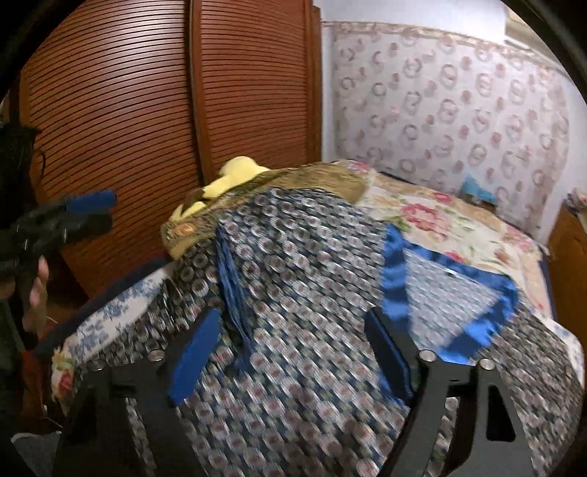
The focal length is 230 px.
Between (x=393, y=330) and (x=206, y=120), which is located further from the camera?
(x=206, y=120)

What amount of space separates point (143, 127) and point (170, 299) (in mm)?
708

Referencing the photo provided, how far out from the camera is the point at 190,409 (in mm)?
144

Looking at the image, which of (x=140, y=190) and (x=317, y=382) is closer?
(x=317, y=382)

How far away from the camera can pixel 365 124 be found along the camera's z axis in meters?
1.827

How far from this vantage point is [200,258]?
0.233m

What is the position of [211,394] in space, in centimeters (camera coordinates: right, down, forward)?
(-6.8, 12.1, 15.6)

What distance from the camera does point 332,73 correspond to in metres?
1.733

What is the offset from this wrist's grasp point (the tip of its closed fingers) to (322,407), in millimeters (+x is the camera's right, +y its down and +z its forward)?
(23, 87, 20)

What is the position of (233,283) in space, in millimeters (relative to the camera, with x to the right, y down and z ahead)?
(-57, 32, 221)

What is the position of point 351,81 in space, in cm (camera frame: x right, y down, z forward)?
(57.1, -161.8, 166.6)

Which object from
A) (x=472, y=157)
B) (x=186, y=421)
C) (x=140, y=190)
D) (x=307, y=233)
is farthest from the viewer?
(x=472, y=157)

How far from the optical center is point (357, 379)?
0.545 ft

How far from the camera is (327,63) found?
165.8cm

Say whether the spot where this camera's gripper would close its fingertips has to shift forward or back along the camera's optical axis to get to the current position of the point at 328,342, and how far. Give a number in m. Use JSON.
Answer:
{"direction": "forward", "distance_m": 0.072}

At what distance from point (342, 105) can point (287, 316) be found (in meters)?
2.289

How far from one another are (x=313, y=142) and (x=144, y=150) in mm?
999

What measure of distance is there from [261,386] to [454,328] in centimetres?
20.7

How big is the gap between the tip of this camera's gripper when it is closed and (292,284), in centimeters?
11.8

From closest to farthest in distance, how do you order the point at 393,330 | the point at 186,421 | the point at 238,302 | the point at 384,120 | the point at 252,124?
the point at 393,330
the point at 186,421
the point at 238,302
the point at 252,124
the point at 384,120

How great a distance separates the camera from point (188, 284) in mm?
220

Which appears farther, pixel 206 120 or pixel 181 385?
pixel 206 120

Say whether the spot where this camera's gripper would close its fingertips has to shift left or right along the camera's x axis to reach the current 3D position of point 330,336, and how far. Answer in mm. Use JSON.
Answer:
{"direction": "right", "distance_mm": 36}

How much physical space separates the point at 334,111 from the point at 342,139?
0.308m

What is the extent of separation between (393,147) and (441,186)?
55.3cm

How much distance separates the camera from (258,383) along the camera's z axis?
0.170 metres

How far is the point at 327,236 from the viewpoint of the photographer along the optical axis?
285mm
